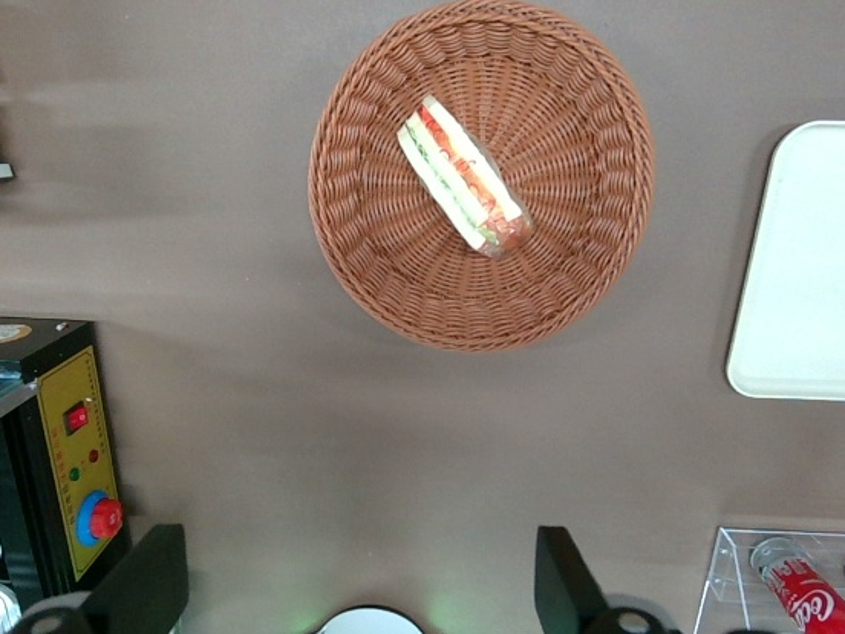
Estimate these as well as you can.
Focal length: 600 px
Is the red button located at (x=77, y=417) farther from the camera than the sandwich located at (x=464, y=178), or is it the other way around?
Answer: The red button
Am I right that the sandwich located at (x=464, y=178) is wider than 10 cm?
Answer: Nope
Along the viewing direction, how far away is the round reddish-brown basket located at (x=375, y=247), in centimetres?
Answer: About 57.1 cm
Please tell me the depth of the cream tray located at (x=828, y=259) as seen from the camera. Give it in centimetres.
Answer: About 55.7 cm
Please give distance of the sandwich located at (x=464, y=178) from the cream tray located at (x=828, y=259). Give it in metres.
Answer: About 0.369 m
